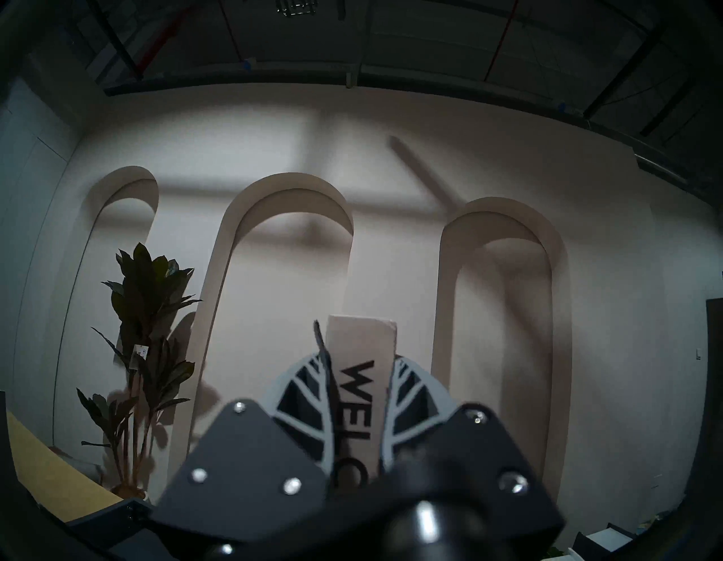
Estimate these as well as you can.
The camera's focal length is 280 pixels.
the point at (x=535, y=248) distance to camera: 171.2 centimetres.
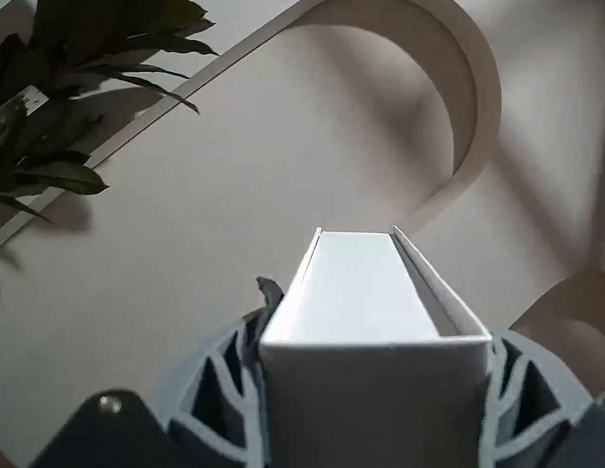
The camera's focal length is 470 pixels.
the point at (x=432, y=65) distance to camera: 159.7 centimetres.
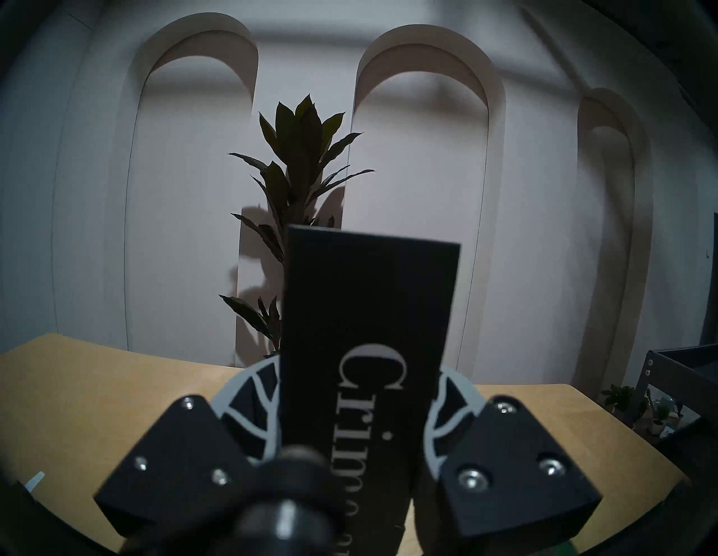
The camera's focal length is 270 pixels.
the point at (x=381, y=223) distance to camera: 153.5 centimetres.
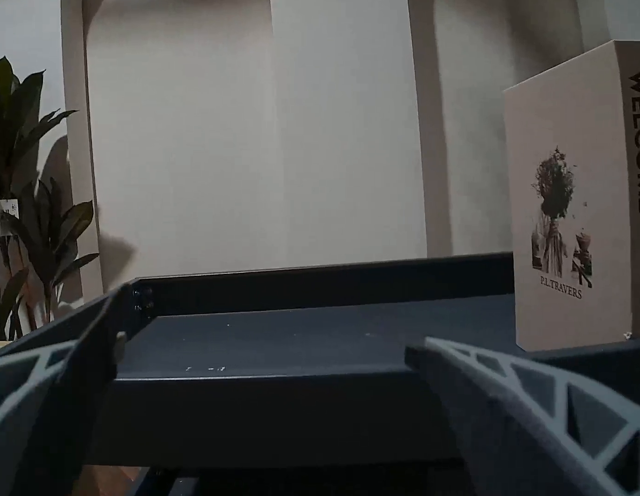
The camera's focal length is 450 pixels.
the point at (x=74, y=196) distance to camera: 157.8 centimetres.
